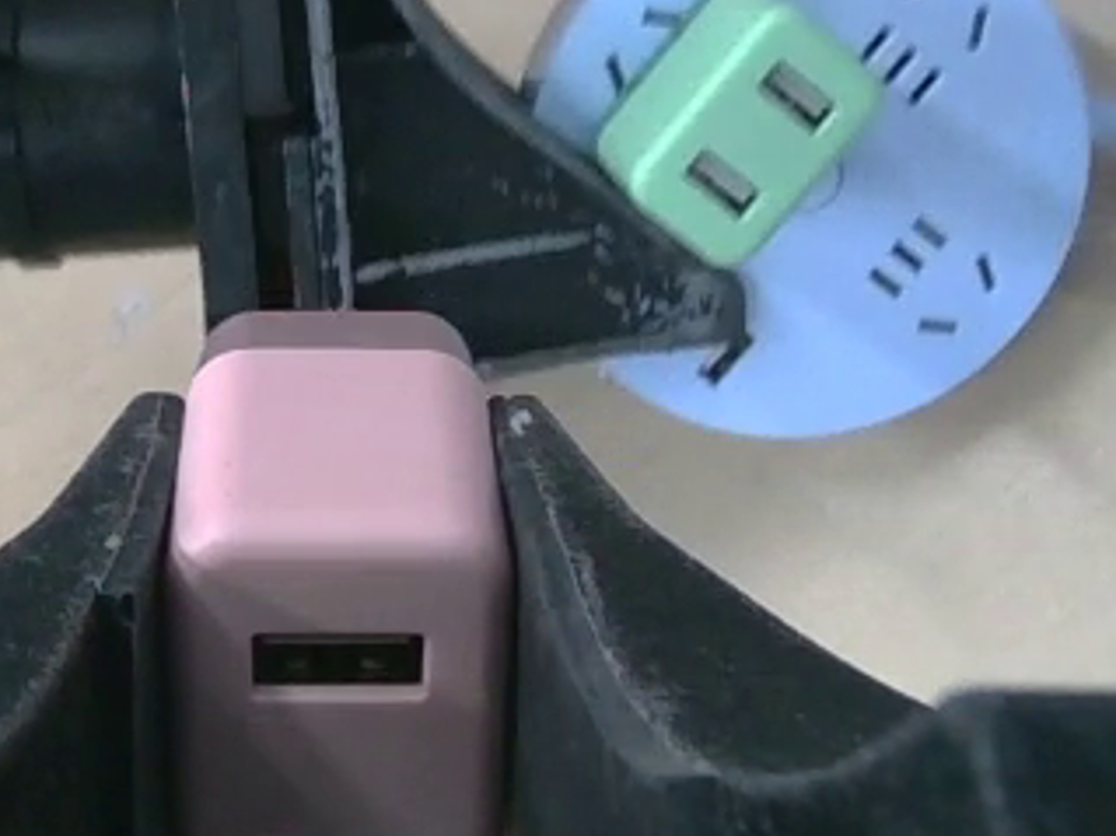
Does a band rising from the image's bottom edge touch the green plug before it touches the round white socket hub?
no
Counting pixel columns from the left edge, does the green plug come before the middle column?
no
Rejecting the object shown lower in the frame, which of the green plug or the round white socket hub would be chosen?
the green plug
